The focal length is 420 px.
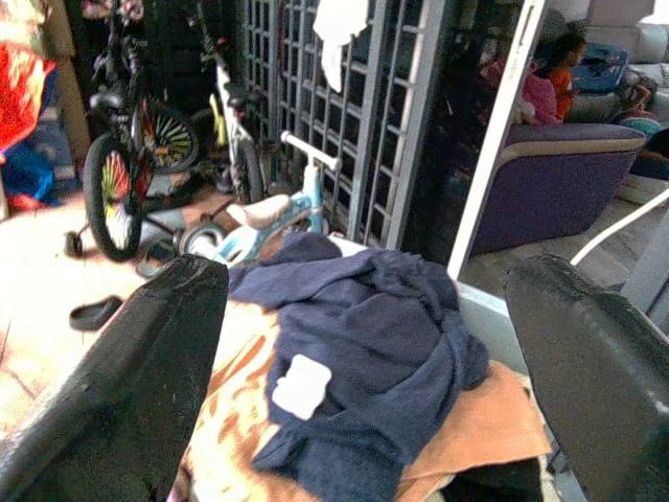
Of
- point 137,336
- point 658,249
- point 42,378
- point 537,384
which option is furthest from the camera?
point 42,378

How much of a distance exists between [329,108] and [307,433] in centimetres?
129.5

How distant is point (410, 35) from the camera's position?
109.7 cm

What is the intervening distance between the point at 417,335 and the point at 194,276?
26.6 cm

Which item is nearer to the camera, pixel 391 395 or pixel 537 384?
pixel 537 384

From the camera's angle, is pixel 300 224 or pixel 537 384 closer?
pixel 537 384

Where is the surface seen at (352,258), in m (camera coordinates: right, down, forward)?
(0.017, 0.009, 0.351)

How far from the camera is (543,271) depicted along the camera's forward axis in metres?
0.09

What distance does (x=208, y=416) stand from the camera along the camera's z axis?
313mm

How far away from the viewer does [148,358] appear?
6.4 cm

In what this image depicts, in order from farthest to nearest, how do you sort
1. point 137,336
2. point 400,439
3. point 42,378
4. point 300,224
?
point 300,224
point 42,378
point 400,439
point 137,336

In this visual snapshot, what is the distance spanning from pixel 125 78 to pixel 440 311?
5.073 feet

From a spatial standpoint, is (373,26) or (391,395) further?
(373,26)

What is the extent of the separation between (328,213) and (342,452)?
4.161ft

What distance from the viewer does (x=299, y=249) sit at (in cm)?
42.1

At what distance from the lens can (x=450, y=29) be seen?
1038 millimetres

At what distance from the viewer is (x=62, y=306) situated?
1247mm

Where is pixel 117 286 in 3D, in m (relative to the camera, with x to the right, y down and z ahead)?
(-0.677, 0.119, 1.339)

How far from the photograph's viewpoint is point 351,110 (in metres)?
1.31

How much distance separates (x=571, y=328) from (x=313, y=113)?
1.53 metres

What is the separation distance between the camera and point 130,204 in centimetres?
138.3

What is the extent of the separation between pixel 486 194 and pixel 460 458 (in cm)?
89.2

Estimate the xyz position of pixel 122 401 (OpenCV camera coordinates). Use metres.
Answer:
(-0.029, 0.021, 0.059)
